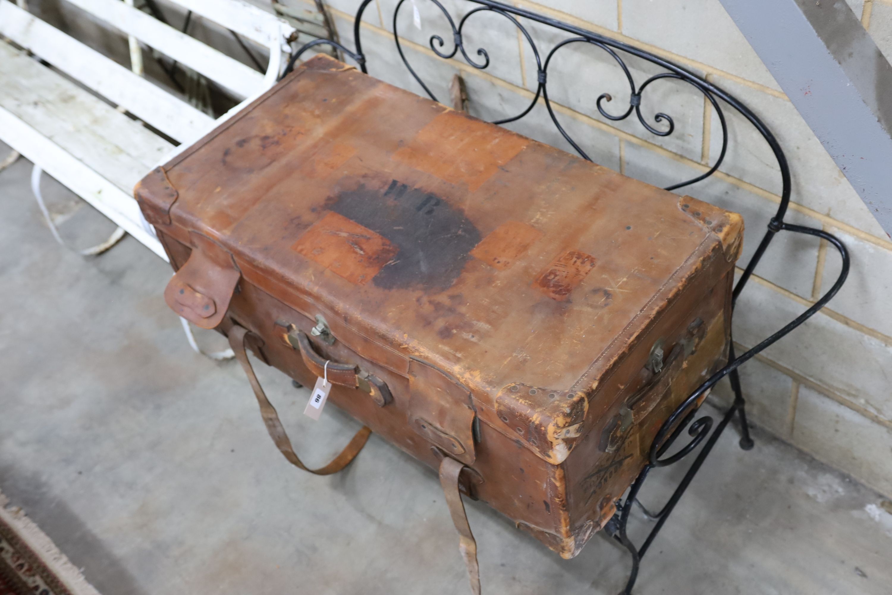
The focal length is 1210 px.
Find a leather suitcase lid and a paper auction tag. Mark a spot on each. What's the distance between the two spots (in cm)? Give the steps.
Leather suitcase lid: at (441, 229), depth ≈ 167.4 cm
Paper auction tag: at (318, 396), depth ≈ 175.6 cm
Offset in the image plane ≈ 29.7 cm
Depth offset = 175.6 − 167.4 = 8.2 cm
Straight-line distance = √(offset in the image plane² + depth offset²) = √(29.7² + 8.2²) = 30.8 cm
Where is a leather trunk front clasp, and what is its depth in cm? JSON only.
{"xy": [203, 284], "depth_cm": 181.0}
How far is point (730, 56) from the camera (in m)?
1.63
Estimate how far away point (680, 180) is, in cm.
184.9
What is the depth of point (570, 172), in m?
1.71
